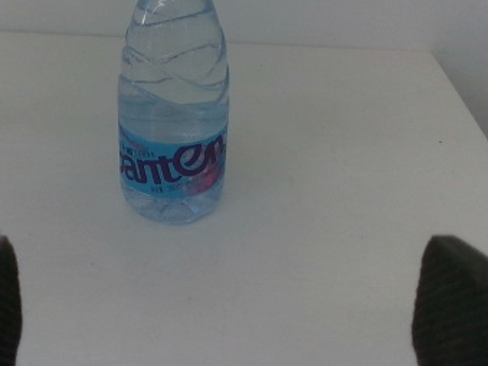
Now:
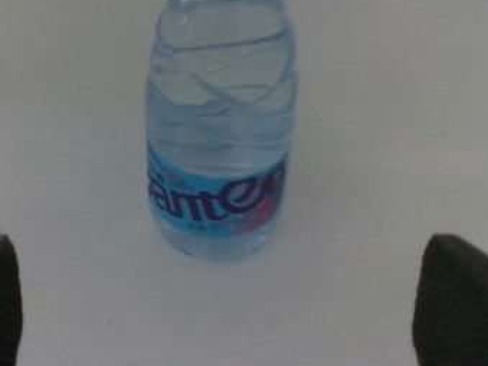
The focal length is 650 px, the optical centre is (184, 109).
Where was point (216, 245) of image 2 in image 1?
[174, 207]
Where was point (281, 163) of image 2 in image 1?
[220, 136]
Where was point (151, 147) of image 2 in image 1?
[122, 126]
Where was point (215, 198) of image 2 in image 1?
[170, 161]
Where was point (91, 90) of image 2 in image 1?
[69, 115]
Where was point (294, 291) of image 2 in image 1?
[235, 242]
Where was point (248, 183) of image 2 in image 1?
[195, 149]
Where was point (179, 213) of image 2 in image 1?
[144, 179]
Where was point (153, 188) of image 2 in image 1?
[124, 163]
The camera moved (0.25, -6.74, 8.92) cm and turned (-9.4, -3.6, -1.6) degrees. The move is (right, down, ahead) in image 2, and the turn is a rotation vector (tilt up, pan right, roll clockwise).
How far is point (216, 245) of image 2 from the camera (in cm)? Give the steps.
Same point in image 1: (174, 207)
Lens distortion: small
Without the rotation = (174, 207) rotated by (9.4, 3.6, 1.6) degrees = (214, 100)
Shift in y = 100 − 245 = -145 px
Pixels from centre = 100 − 109 = -9 px
Depth = (focal length × move down − pixels from centre × move ahead) ÷ shift = (650 × (-6.74) − (-9) × 8.92) ÷ (-145) = (-4381 − (-80.28)) ÷ (-145) = -4300.72 ÷ (-145) = 29.7 cm
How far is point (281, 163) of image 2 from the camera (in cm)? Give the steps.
Same point in image 1: (220, 136)
Lens distortion: small
Without the rotation = (220, 136) rotated by (9.4, 3.6, 1.6) degrees = (262, 30)
Shift in y = 30 − 163 = -133 px
Pixels from centre = 30 − 109 = -79 px
Depth = (focal length × move down − pixels from centre × move ahead) ÷ shift = (650 × (-6.74) − (-79) × 8.92) ÷ (-133) = (-4381 − (-704.68)) ÷ (-133) = -3676.32 ÷ (-133) = 27.6 cm
